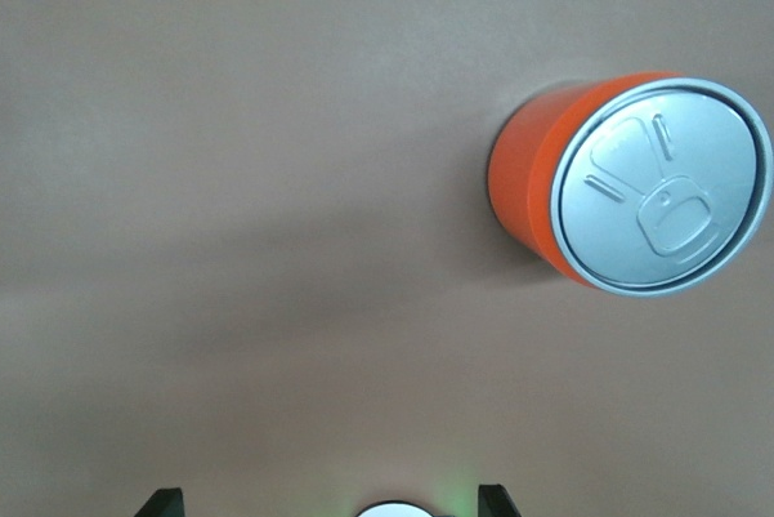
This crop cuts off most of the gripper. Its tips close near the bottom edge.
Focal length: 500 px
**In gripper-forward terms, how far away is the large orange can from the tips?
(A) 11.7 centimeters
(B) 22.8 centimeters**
(B)

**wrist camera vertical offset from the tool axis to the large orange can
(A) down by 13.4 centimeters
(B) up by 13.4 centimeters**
(B)

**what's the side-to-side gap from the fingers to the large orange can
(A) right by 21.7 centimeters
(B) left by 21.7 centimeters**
(A)

